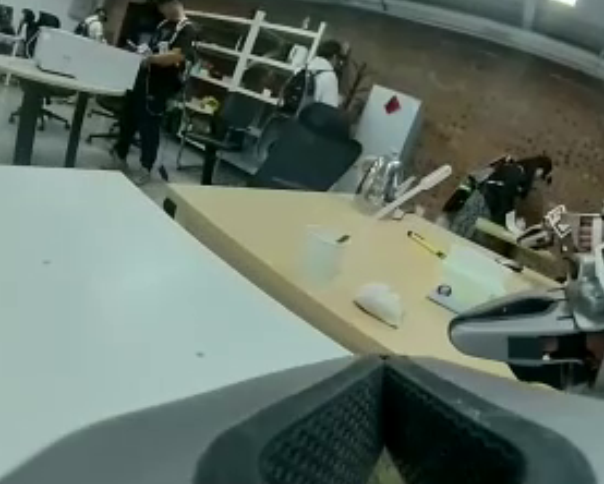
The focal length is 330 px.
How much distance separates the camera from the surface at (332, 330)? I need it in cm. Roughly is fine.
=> ~46 centimeters
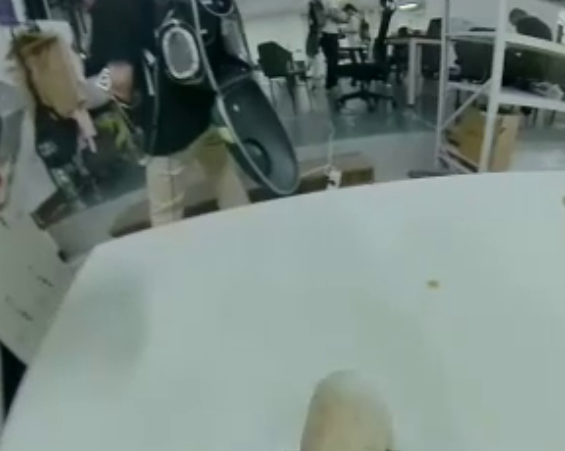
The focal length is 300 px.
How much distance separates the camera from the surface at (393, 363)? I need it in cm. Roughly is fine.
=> ~12 centimeters
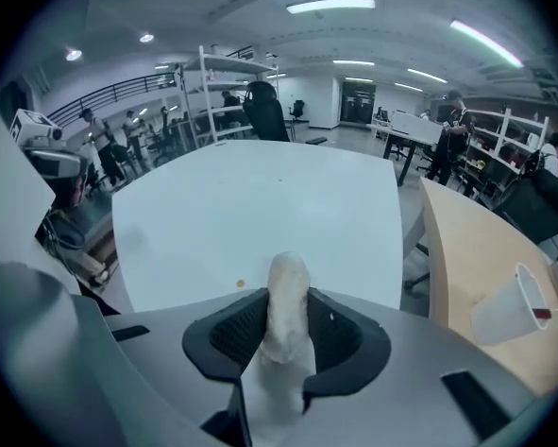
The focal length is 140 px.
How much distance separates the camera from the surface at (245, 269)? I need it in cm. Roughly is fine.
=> ~14 centimeters
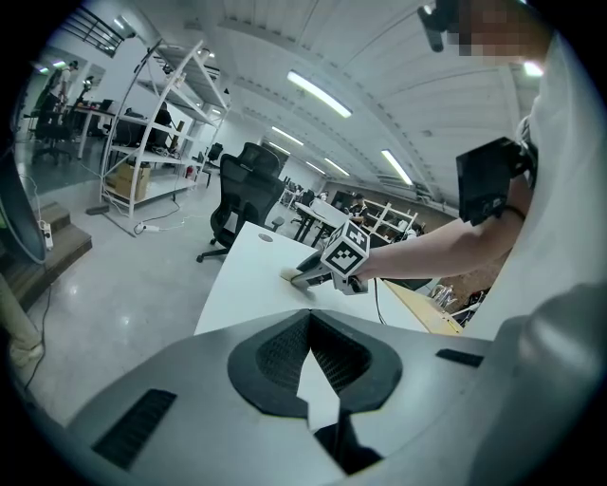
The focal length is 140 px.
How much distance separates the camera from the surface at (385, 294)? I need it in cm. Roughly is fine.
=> ~62 centimeters
